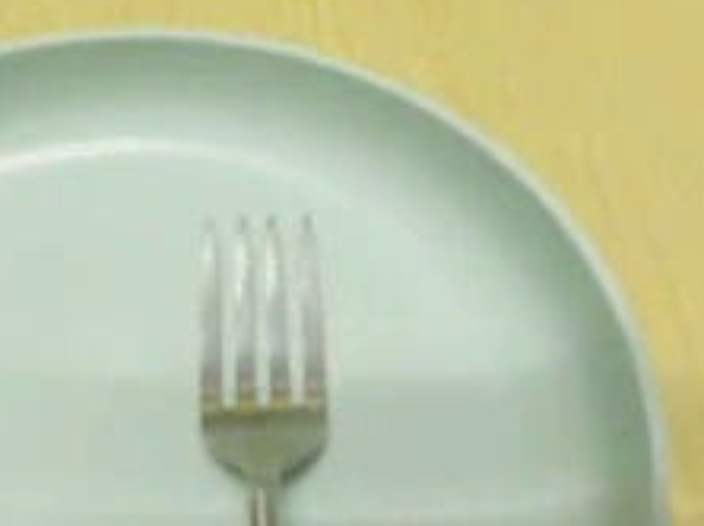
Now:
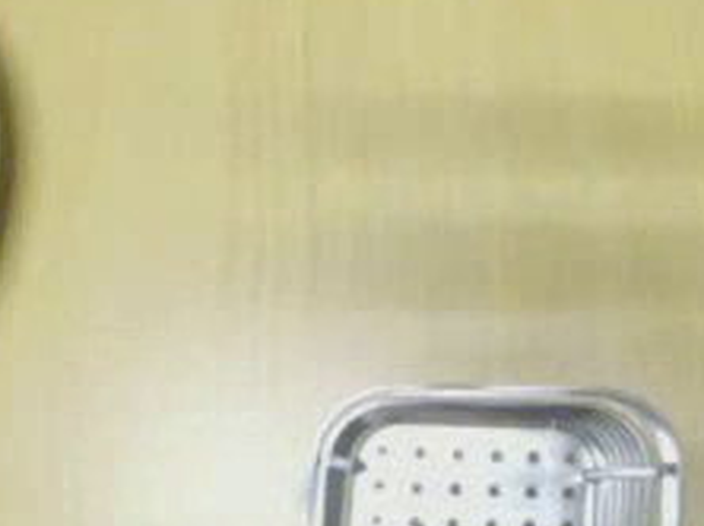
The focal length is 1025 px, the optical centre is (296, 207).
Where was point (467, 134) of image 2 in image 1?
out of view
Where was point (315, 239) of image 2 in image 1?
out of view
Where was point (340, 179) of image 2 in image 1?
out of view
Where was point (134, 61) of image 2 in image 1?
out of view
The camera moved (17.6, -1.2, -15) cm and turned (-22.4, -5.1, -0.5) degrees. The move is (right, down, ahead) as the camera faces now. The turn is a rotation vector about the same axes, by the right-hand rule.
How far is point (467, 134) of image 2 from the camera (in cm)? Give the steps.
Same point in image 1: out of view, so can't triangulate
Depth ≈ 33.3 cm
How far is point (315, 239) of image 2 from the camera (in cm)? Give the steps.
Same point in image 1: out of view, so can't triangulate
Depth ≈ 32.6 cm
